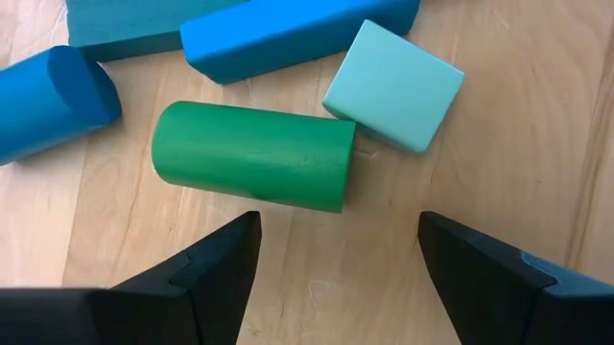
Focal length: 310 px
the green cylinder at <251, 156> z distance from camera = 92 millimetres.
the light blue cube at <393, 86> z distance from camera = 96 millimetres.
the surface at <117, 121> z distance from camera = 129 millimetres.
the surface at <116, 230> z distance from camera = 128 millimetres.
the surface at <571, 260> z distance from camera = 103 millimetres.
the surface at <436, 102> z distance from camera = 95 millimetres.
